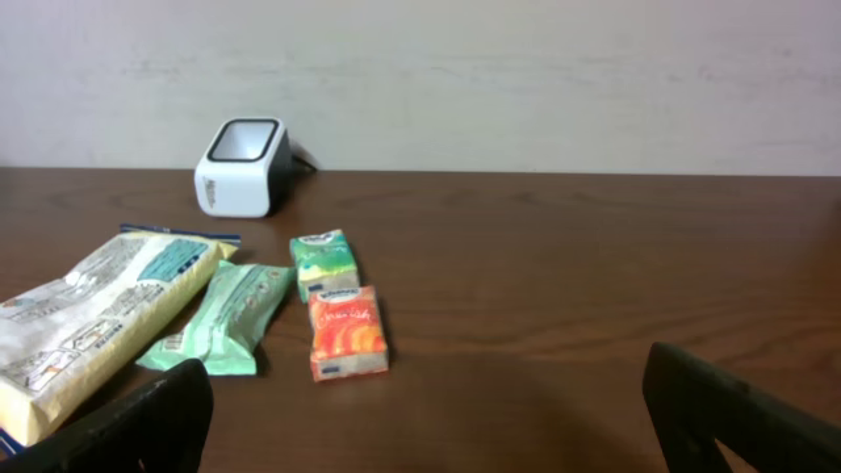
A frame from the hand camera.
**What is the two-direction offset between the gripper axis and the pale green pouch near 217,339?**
Left by 13.7 cm / down by 11.5 cm

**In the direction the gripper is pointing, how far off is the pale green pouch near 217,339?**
Approx. 16.2 cm

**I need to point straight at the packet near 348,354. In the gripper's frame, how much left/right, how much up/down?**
Left by 4.7 cm / down by 12.1 cm

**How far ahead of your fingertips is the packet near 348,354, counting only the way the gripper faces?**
Approx. 15.6 cm

